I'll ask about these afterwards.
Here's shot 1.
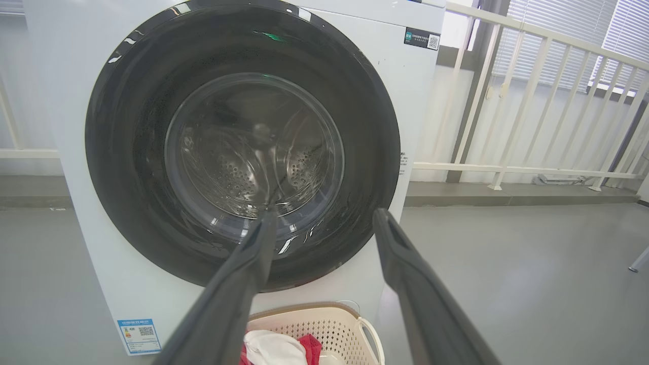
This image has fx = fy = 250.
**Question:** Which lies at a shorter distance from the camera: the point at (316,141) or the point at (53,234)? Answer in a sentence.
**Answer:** The nearer to the camera, of the point at (316,141) and the point at (53,234), is the point at (316,141).

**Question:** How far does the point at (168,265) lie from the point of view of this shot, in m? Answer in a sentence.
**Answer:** The camera's distance to the point at (168,265) comes out to 0.414 metres.

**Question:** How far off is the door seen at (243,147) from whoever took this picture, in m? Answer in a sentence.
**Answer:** From the lens, the door seen at (243,147) is about 0.454 metres away.

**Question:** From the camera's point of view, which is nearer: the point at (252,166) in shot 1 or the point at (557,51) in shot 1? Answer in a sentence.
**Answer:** Of the point at (252,166) in shot 1 and the point at (557,51) in shot 1, the lower depth value goes to the point at (252,166) in shot 1.

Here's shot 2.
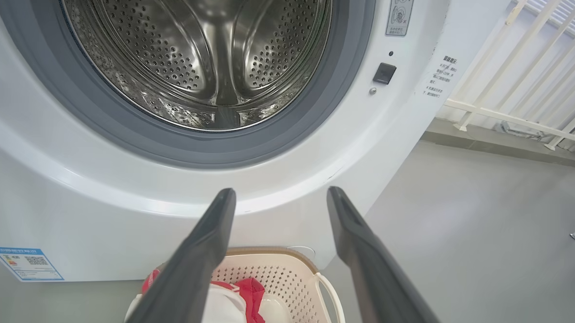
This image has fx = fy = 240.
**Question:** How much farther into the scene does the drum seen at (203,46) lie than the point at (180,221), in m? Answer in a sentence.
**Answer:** Relative to the camera, the drum seen at (203,46) is deeper than the point at (180,221) by 0.183 metres.

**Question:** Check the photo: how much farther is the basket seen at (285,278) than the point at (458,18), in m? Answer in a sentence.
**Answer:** Taking the point at (458,18) as the reference, the basket seen at (285,278) is farther away by 0.221 metres.

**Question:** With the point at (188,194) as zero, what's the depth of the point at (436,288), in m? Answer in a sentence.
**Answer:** Taking the point at (188,194) as the reference, the point at (436,288) is farther away by 0.271 metres.

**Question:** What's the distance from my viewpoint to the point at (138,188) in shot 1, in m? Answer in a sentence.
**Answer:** Along the camera's viewing axis, the point at (138,188) in shot 1 is 0.366 metres out.

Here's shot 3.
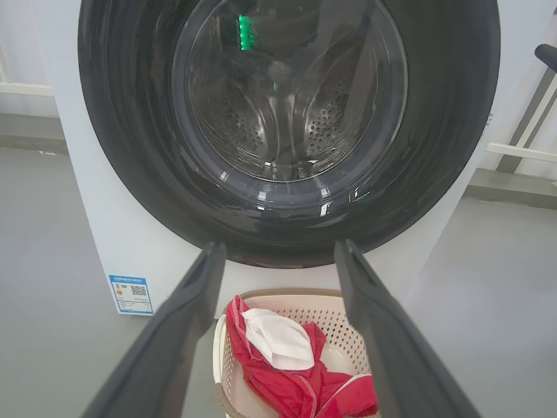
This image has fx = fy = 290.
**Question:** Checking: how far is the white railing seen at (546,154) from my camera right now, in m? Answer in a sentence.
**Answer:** The picture puts the white railing seen at (546,154) at a depth of 1.306 metres.

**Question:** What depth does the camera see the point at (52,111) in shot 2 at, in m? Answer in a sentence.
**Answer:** Along the camera's viewing axis, the point at (52,111) in shot 2 is 0.222 metres out.

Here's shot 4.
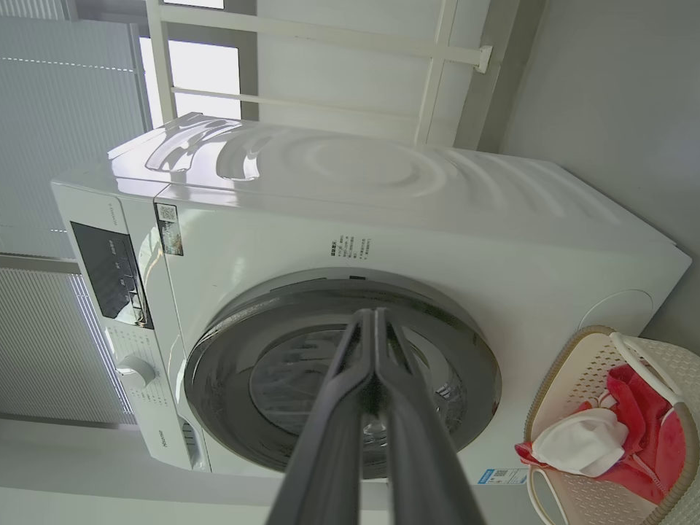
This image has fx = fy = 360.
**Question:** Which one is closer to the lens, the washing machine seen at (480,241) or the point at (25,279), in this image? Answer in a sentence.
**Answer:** In the comparison between the washing machine seen at (480,241) and the point at (25,279), the closer to the camera is the washing machine seen at (480,241).

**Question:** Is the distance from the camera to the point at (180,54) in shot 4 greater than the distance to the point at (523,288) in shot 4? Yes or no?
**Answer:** Yes

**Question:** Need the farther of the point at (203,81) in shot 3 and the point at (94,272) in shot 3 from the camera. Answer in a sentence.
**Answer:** Comparing the point at (203,81) in shot 3 with the point at (94,272) in shot 3, the object at greater depth is the point at (94,272) in shot 3.

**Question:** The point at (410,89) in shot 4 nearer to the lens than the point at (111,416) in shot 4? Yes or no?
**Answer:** Yes

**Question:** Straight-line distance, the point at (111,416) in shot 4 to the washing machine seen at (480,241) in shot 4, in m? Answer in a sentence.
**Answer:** The actual distance between the point at (111,416) in shot 4 and the washing machine seen at (480,241) in shot 4 is close to 2.785 metres.

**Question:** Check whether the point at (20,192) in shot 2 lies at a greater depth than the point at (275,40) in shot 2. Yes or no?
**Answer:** No

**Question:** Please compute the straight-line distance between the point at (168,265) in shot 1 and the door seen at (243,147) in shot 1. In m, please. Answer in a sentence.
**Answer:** Taking depth into account, the point at (168,265) in shot 1 and the door seen at (243,147) in shot 1 are 0.240 metres apart.

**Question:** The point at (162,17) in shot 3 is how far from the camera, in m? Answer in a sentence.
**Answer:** The distance from the camera to the point at (162,17) in shot 3 is 0.287 metres.

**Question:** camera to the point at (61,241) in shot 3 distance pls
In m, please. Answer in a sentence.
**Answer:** Along the camera's viewing axis, the point at (61,241) in shot 3 is 0.760 metres out.

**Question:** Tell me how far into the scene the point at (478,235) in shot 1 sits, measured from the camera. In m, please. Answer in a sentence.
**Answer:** Looking through the camera, the point at (478,235) in shot 1 is about 1.177 metres away.

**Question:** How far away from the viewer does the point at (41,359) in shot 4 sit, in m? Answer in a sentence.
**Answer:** Relative to the camera, the point at (41,359) in shot 4 sits at a depth of 2.062 metres.

